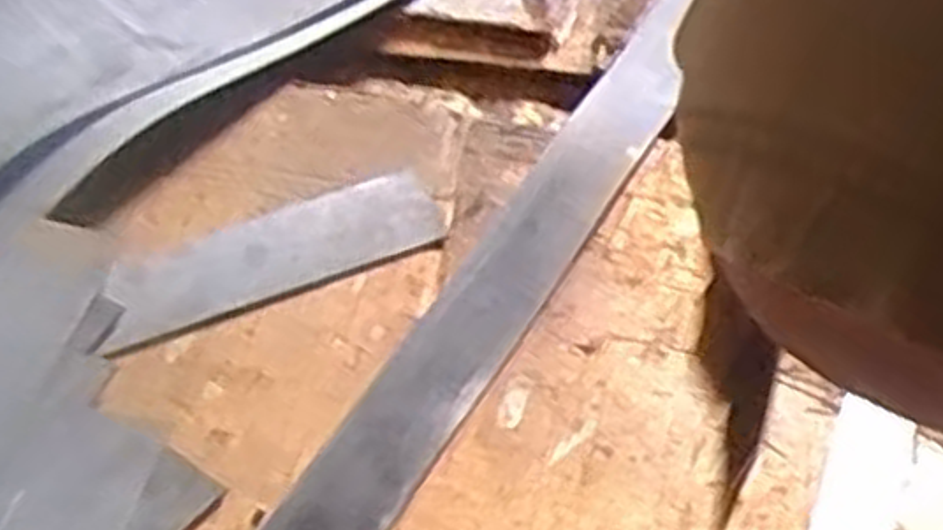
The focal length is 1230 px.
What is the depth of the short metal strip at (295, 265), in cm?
62.8
